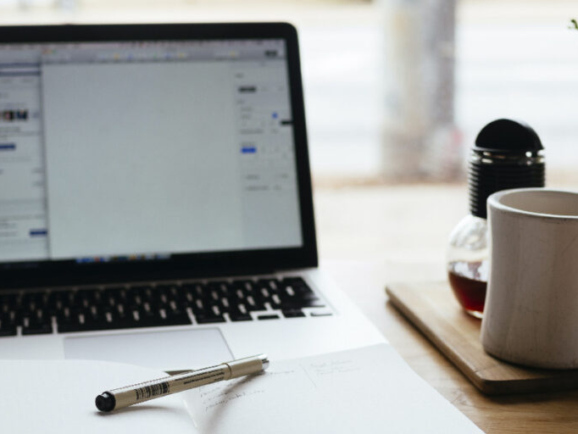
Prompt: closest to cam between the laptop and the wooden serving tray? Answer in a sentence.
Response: Measured from the camera, the closer of the laptop and the wooden serving tray is the wooden serving tray.

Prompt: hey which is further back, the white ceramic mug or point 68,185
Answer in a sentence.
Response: Between the white ceramic mug and point 68,185, the more distant from the lens is point 68,185.

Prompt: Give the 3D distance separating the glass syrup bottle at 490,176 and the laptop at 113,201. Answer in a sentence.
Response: distance from the glass syrup bottle at 490,176 to the laptop at 113,201 is roughly 28.5 centimetres

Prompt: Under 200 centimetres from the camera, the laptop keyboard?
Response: yes

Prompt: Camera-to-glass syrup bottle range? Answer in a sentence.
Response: The glass syrup bottle is at a depth of 86.0 centimetres.

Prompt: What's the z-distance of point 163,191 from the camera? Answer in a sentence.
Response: Seen from the camera, point 163,191 lies at a depth of 95.1 centimetres.

